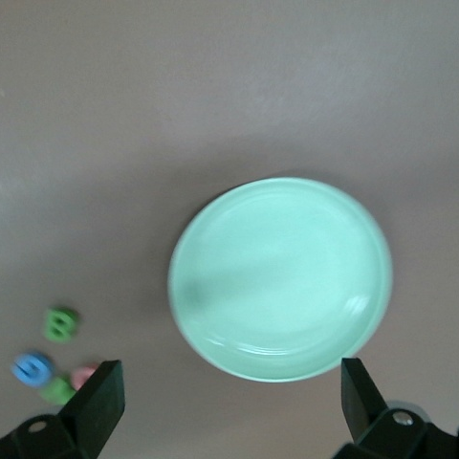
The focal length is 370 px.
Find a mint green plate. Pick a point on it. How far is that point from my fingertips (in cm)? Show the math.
Where the fingertips would meet: at (232, 365), depth ≈ 16.4 cm
Mint green plate: at (280, 272), depth ≈ 35.3 cm
Ahead = object depth - fingertip depth = 35.3 - 16.4 = 18.9 cm
Right of the fingertips ≈ 3.4 cm
Down from the fingertips ≈ -2.1 cm
Straight-line distance = √(ahead² + right² + down²) = √(18.9² + 3.4² + (-2.1)²) = 19.3 cm
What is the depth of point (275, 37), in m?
0.305
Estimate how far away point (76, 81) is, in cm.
30.6
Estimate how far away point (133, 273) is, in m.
0.350
